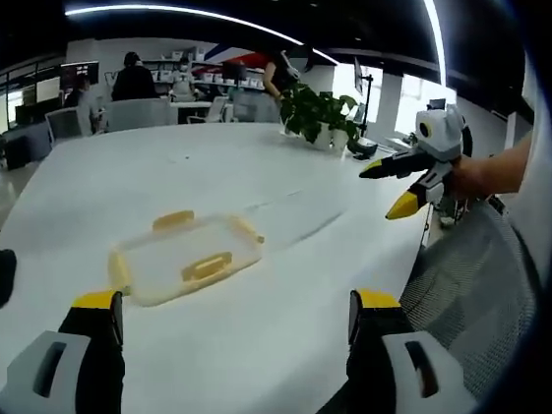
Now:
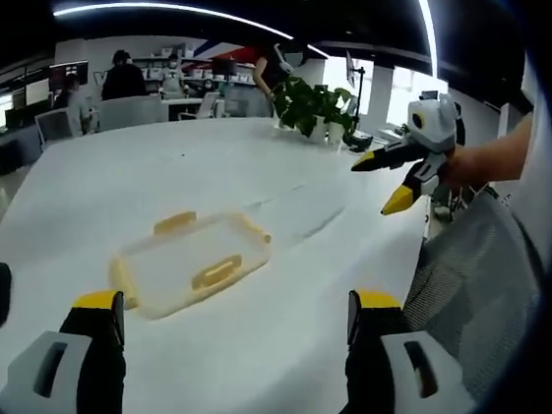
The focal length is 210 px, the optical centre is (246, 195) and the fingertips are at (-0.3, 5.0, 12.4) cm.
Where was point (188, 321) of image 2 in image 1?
[180, 310]
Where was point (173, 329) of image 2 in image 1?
[166, 318]
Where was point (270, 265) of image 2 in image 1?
[262, 263]
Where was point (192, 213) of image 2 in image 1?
[189, 212]
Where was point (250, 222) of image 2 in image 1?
[245, 224]
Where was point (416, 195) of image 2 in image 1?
[421, 201]
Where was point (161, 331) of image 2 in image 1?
[154, 319]
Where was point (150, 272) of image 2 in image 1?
[147, 265]
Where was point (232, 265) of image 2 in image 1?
[222, 260]
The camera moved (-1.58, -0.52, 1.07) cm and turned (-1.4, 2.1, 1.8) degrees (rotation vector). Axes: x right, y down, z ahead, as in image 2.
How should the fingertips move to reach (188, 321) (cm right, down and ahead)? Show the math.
Match in image 1: (180, 310)
Lens distortion: too large to triangulate
Depth ≈ 16.8 cm
Right of the camera ≈ -5.5 cm
Down from the camera ≈ 11.9 cm
From the fingertips = (right, down, depth) − fingertips = (-5.5, 11.9, 16.8) − (-0.3, 5.0, 12.4) = (-5.2, 6.9, 4.4) cm
Between the fingers? no
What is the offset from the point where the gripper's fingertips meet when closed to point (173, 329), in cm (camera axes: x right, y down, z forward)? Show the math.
Match in image 1: (166, 318)
Lens distortion: too large to triangulate
Depth ≈ 15.6 cm
Right of the camera ≈ -6.7 cm
Down from the camera ≈ 12.4 cm
From the fingertips = (right, down, depth) − fingertips = (-6.7, 12.4, 15.6) − (-0.3, 5.0, 12.4) = (-6.4, 7.4, 3.2) cm
Between the fingers? no
